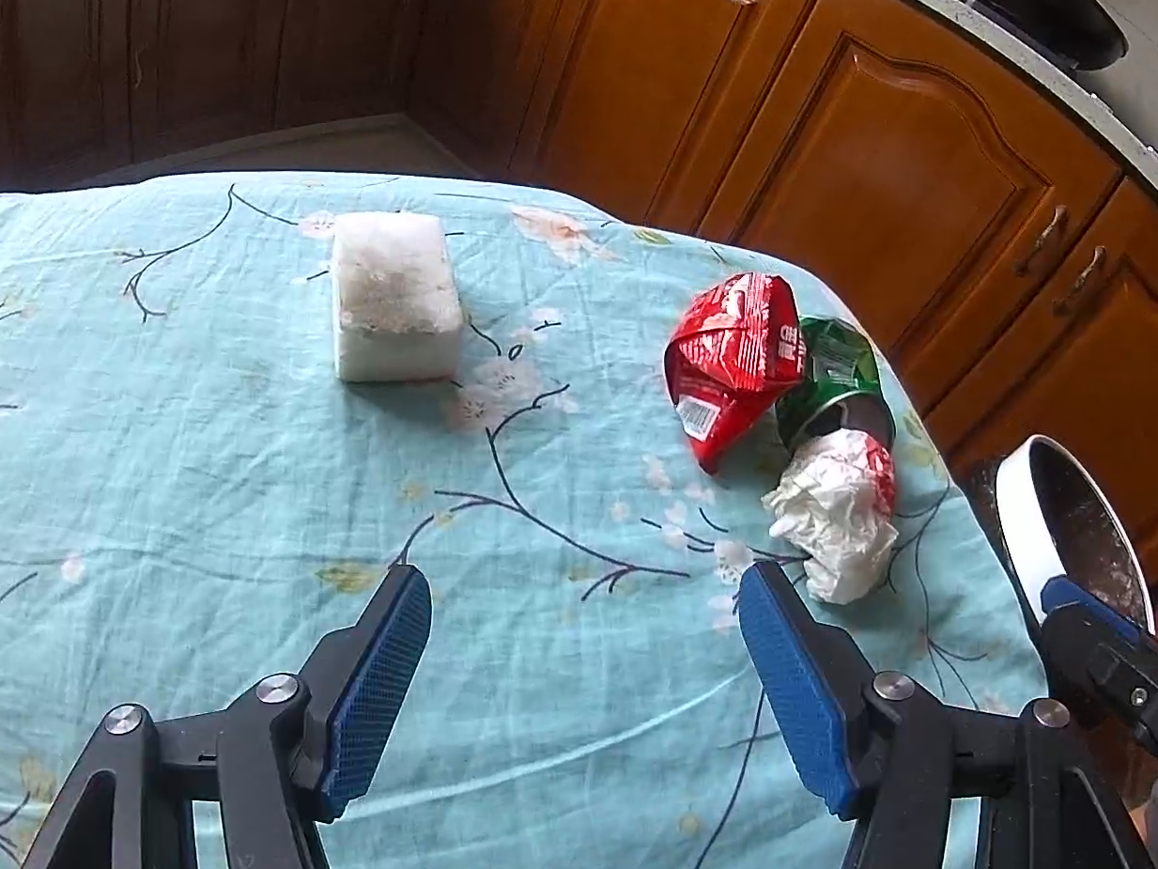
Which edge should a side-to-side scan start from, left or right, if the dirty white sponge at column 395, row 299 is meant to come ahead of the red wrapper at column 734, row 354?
Left

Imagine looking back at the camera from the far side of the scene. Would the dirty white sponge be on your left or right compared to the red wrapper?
Right

